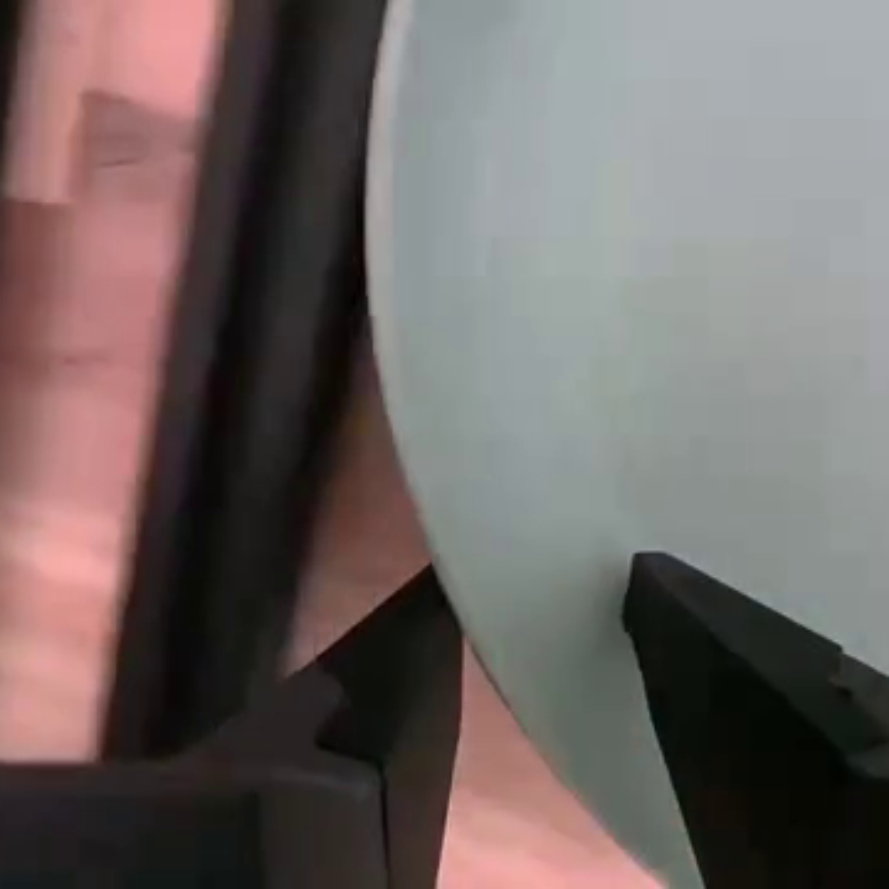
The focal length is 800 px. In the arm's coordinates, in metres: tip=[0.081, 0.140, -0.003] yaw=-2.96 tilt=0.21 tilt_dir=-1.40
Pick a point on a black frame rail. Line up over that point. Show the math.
Black frame rail: at (238, 371)
Going straight down, the gripper lands at: (552, 592)
Error right in the picture ≈ -0.042 m
Error up in the picture ≈ 0.030 m
Picture right, in the arm's axes = (cos(yaw), sin(yaw)) = (cos(-2.96), sin(-2.96)) = (-0.984, -0.181)
Picture up, in the arm's axes = (-sin(yaw), cos(yaw)) = (0.181, -0.984)
Move = error right · picture right + error up · picture up = -0.042 · (-0.984, -0.181) + 0.030 · (0.181, -0.984) = (0.047, -0.022) m
Goal = tip + move = (0.081, 0.140) + (0.047, -0.022) = (0.128, 0.118) m
Distance to move = √(0.047² + (-0.022)²) = 0.052 m
Lined up to begin with (within 0.02 m)? 0.052 ≥ 0.02, so no
